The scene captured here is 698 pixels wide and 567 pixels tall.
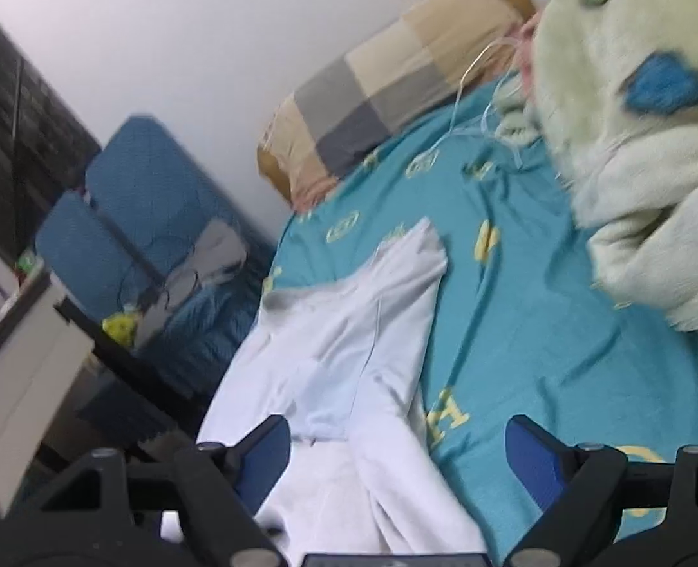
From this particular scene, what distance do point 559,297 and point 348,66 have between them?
879 millimetres

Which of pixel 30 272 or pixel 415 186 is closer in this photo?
pixel 415 186

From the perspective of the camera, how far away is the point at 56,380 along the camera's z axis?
80.0 centimetres

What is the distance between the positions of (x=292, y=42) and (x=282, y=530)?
1.216m

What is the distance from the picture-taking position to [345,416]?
43.1cm

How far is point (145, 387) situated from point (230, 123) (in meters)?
0.799

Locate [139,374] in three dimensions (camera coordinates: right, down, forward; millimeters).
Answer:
(-471, 194, 984)

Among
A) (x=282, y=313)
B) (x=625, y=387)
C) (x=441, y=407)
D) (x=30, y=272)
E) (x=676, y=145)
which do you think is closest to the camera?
(x=676, y=145)

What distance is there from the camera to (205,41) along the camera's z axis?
48.17 inches

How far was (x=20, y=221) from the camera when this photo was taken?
1.668 metres

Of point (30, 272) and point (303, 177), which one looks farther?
point (30, 272)

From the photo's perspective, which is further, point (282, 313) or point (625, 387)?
point (282, 313)

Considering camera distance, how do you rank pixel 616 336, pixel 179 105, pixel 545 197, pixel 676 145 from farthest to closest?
pixel 179 105 > pixel 545 197 > pixel 616 336 > pixel 676 145

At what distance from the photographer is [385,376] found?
43.5 centimetres

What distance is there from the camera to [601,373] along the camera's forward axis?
1.052 ft

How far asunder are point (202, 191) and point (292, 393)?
1.105 metres

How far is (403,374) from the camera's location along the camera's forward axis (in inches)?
16.72

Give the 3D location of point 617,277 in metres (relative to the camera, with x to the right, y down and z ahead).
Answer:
(0.156, -0.005, 0.249)

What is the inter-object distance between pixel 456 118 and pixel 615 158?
669 millimetres

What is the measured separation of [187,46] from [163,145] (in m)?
0.320

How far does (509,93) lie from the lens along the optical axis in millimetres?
706

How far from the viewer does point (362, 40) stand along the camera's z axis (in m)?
1.190

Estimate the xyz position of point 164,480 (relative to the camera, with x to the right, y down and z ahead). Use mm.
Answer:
(-37, 37, 83)
